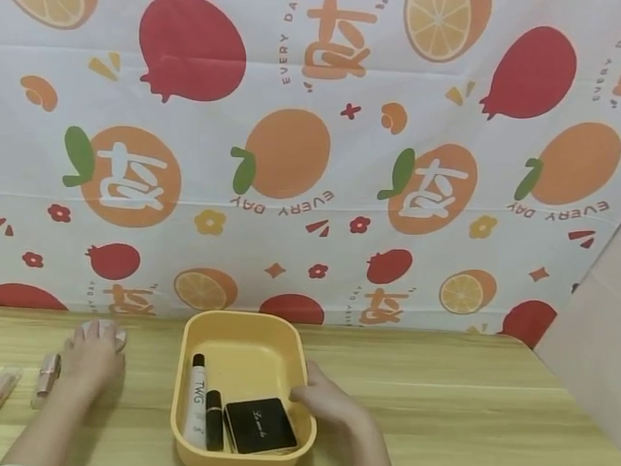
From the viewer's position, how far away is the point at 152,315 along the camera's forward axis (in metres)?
0.69

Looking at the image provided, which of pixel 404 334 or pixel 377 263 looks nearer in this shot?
pixel 377 263

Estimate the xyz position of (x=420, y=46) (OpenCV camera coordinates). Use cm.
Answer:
(12.0, -23.1, 51.3)

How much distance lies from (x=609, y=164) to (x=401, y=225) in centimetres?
30.0

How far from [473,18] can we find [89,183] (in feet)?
1.61

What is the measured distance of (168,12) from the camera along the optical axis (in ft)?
1.40

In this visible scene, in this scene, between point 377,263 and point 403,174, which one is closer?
point 403,174

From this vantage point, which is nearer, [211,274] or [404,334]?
[211,274]

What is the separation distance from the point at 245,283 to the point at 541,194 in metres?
0.46

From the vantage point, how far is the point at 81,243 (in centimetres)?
56.9

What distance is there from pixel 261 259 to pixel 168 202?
0.17 meters

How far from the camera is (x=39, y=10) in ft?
1.32

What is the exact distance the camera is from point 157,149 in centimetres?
51.7

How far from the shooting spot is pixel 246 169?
0.56 metres

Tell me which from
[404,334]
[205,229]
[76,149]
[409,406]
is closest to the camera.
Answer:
[76,149]

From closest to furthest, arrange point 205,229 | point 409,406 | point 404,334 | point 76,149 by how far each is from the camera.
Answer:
1. point 76,149
2. point 205,229
3. point 409,406
4. point 404,334

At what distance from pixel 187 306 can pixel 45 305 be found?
22.1cm

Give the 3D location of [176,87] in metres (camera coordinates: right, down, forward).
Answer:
(-0.149, -0.180, 0.476)

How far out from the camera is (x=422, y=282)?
0.77m

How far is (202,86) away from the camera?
0.48 metres

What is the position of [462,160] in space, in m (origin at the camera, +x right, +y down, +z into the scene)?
(0.204, -0.110, 0.640)

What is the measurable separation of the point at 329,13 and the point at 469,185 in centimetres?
34.0

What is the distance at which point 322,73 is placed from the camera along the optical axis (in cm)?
50.3
